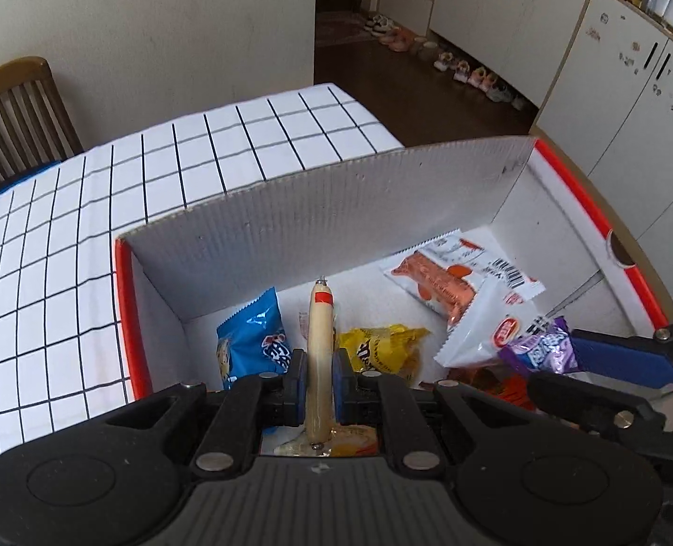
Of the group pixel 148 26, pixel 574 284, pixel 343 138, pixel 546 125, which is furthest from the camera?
pixel 546 125

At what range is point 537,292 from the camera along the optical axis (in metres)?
0.209

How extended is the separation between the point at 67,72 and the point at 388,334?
108.8 centimetres

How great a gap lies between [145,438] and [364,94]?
1918 millimetres

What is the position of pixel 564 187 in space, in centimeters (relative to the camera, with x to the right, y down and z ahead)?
(16.2, -6.0, 20.7)

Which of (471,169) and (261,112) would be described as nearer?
(471,169)

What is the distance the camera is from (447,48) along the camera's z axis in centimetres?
192.1

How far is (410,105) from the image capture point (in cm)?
168.1

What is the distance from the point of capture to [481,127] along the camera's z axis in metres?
1.650

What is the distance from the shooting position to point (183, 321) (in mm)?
237

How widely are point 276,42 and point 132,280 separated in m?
1.091

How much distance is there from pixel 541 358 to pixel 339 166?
0.450ft

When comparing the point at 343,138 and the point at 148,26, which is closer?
the point at 343,138

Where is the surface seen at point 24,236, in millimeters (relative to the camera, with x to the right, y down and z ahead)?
(-336, -40, 267)

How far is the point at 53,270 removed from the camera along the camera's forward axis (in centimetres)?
25.2

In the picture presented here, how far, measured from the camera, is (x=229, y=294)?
233 mm

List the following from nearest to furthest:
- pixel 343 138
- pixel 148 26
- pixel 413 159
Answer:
pixel 413 159
pixel 343 138
pixel 148 26

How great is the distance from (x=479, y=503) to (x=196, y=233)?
0.558 ft

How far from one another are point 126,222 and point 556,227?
36.6 cm

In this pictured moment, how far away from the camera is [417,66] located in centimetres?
194.9

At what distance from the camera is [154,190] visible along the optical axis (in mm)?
304

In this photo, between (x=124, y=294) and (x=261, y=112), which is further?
(x=261, y=112)

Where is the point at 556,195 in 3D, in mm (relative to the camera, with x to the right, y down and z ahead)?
(160, -56, 216)
